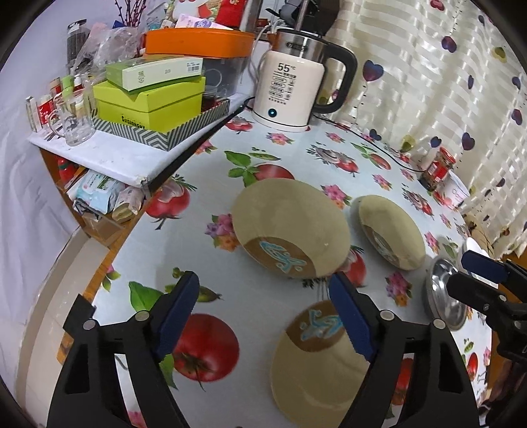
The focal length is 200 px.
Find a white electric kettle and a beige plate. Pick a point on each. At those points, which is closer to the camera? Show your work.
White electric kettle: at (293, 68), depth ≈ 31.7 cm
Beige plate: at (286, 223), depth ≈ 24.8 cm
Compare the depths: 24.8 < 31.7
Answer: beige plate
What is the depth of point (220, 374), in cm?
13.9
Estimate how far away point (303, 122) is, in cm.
42.7
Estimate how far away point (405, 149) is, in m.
0.527
